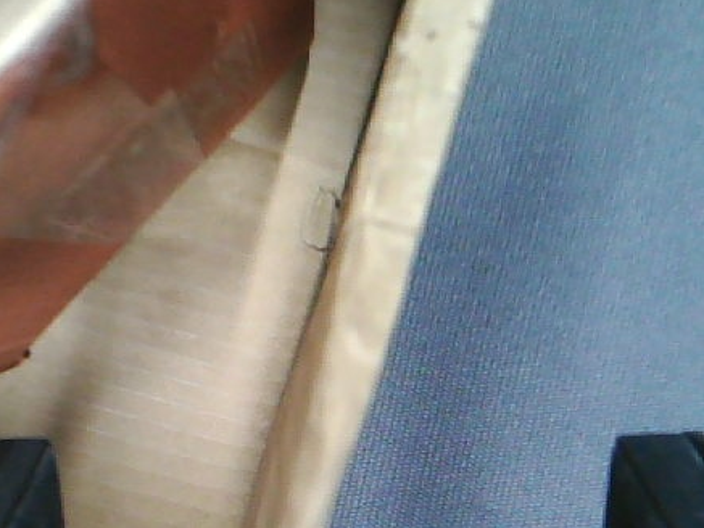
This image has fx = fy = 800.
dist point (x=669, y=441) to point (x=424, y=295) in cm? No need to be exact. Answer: 16 cm
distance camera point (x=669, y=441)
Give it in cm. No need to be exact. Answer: 10 cm
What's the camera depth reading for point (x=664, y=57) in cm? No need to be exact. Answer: 27 cm
